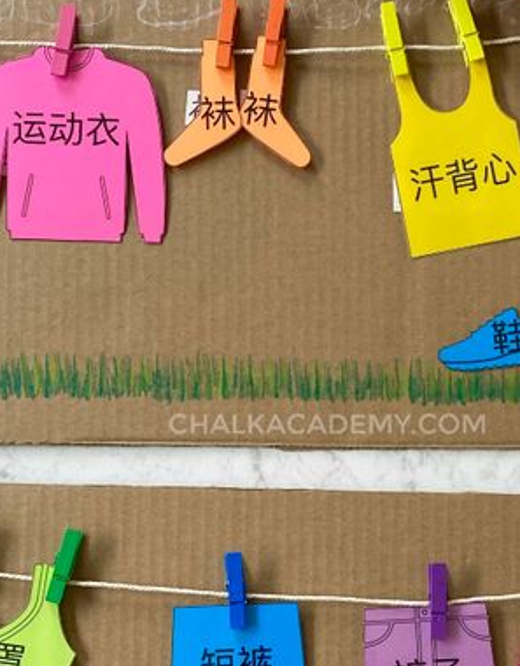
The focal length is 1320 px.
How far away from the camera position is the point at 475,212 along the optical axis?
0.81 meters

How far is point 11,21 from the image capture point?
0.86 metres

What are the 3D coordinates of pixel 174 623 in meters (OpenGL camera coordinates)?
(-0.05, -0.17, -0.78)

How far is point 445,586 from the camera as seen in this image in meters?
0.77

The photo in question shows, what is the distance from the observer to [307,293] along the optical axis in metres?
0.81

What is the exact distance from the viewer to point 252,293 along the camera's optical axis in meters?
0.81

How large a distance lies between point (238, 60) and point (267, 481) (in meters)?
0.26

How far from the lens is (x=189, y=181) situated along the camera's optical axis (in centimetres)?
83

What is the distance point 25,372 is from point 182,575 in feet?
0.51

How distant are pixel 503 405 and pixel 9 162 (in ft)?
1.10

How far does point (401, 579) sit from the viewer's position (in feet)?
2.55

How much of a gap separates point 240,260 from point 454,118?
157mm

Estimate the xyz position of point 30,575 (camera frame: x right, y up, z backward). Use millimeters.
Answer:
(-138, -146, -793)

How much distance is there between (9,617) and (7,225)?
24cm

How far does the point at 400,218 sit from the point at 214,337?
134 mm

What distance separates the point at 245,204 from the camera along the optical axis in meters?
0.82

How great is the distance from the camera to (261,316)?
81 centimetres

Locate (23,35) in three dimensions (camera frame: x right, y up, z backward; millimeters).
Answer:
(-144, 180, -855)
